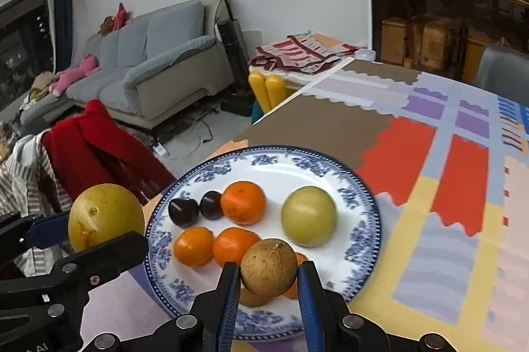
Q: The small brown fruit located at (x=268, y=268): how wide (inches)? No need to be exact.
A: 1 in.
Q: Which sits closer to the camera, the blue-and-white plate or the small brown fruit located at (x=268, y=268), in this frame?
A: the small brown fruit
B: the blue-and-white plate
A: A
